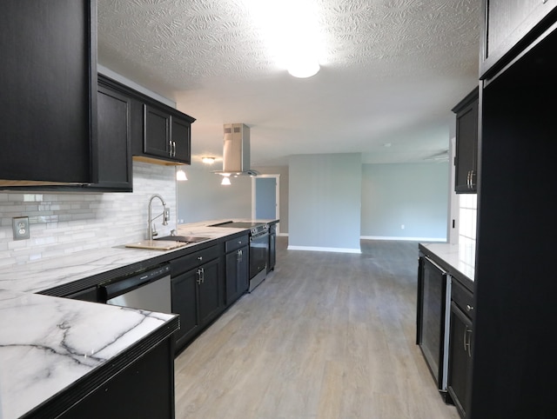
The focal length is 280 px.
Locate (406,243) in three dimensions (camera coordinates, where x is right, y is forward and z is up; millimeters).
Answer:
(3507, 7754, -939)

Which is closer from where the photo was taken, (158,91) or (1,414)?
(1,414)

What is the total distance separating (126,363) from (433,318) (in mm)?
1981

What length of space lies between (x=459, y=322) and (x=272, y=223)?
11.2 ft

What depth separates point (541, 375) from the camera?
3.39ft

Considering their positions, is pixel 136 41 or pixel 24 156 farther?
pixel 136 41

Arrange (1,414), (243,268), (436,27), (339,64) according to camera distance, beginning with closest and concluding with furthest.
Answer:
(1,414) → (436,27) → (339,64) → (243,268)

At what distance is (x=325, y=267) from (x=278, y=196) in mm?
4407

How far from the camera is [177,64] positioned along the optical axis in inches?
89.0

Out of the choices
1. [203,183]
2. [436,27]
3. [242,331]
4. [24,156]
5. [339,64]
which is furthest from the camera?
[203,183]

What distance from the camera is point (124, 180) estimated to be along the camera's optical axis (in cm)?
222

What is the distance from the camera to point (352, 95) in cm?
292

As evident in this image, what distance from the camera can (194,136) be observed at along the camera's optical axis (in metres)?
5.04

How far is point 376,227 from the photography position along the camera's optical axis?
8.63 m

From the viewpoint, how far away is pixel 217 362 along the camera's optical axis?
224cm

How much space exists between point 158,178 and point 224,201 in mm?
6870

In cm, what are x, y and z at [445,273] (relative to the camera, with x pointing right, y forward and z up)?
(105, 179, -40)

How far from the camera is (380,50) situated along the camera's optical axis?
2.04 m

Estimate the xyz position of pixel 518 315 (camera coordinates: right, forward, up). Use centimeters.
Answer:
(86, 102, -38)

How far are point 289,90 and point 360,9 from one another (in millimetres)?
1282

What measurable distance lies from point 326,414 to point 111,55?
9.40 feet

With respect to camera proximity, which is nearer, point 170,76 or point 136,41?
point 136,41

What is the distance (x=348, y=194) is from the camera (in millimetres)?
6551
